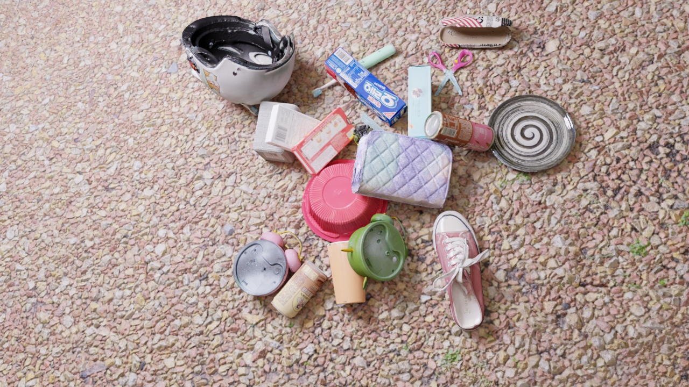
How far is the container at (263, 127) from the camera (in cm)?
112.0
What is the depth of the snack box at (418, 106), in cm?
108.2
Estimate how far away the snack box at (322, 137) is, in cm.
107.7
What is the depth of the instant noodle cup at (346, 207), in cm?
105.9
